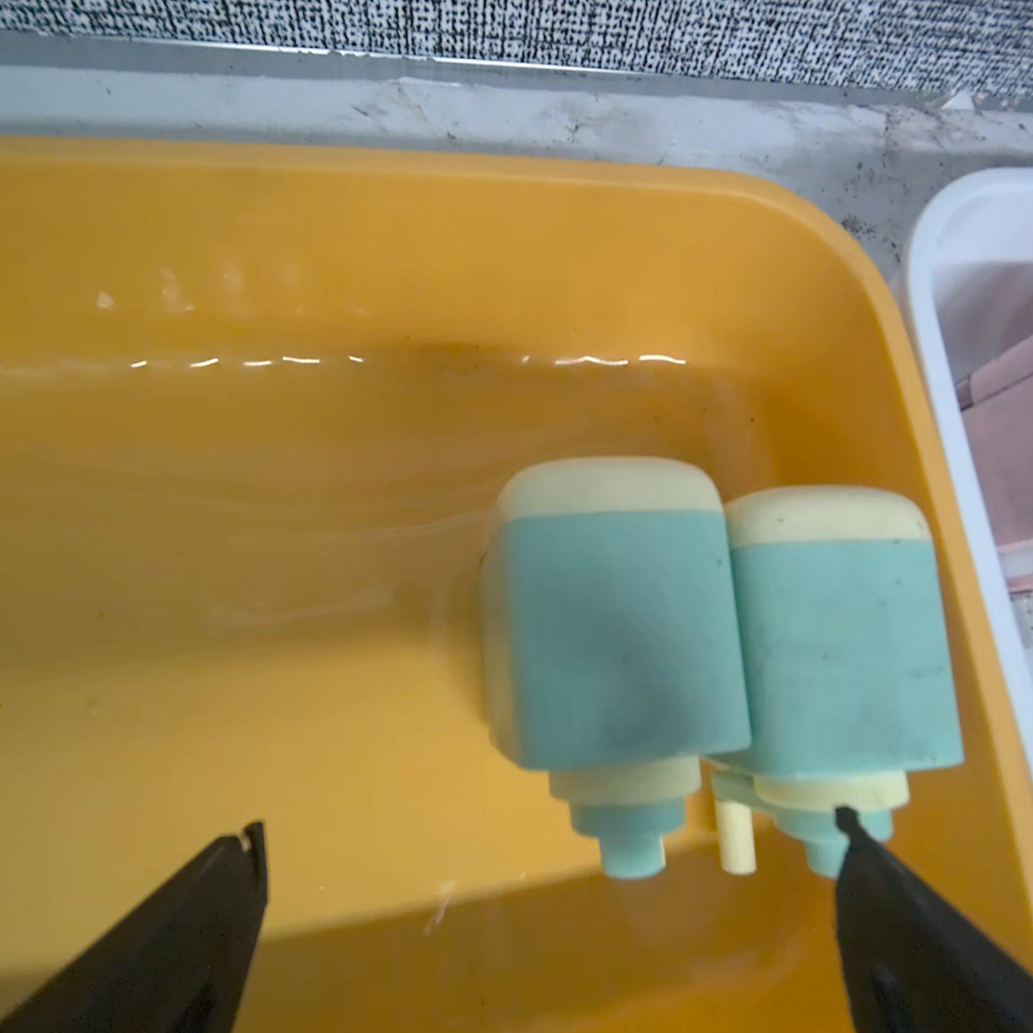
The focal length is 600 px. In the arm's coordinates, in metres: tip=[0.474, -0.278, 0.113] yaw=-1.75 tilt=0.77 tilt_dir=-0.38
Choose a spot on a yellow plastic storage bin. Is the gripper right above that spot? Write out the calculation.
Yellow plastic storage bin: pixel (99, 423)
Going straight down, the gripper lands at: (476, 787)
Gap right in the image ≈ -0.124 m
Gap up in the image ≈ 0.105 m
Image right, in the arm's axes = (cos(yaw), sin(yaw)) = (cos(-1.75), sin(-1.75)) = (-0.178, -0.984)
Image up, in the arm's axes = (-sin(yaw), cos(yaw)) = (0.984, -0.178)
Move = gap right × image right + gap up × image up = -0.124 × (-0.178, -0.984) + 0.105 × (0.984, -0.178) = (0.125, 0.103) m
New position = tip + move = (0.474, -0.278) + (0.125, 0.103) = (0.599, -0.175) m
Distance to move = √(0.125² + 0.103²) = 0.162 m
Lined up (within 0.02 m)? 0.162 ≥ 0.02, so no
